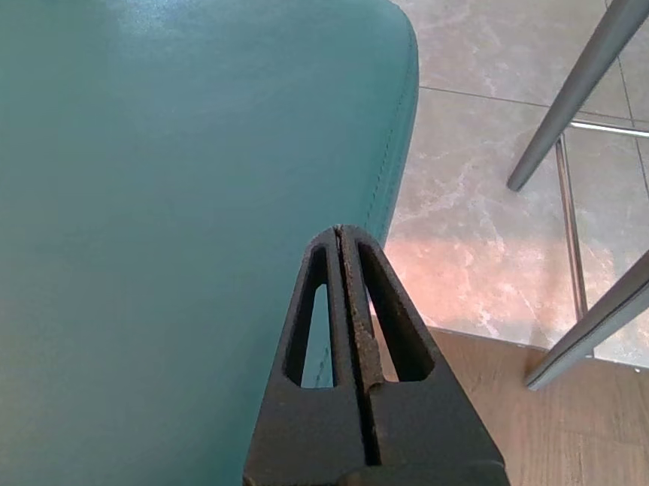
Tell me how far into the scene the surface at 165,266 sits, measured from the camera.
[1] 0.091 meters
[2] 0.183 meters
Answer: 2
Which has the larger depth value, the surface at 431,132 or the surface at 570,323?
[1] the surface at 570,323
[2] the surface at 431,132
Answer: 2
Could you estimate how far the surface at 489,340 is from the camera?
[1] 0.835 meters
[2] 1.677 meters
Answer: 1
Using depth, how far is the surface at 463,79 from the surface at 165,266?
[1] 1.177 meters
[2] 0.614 meters
Answer: 1
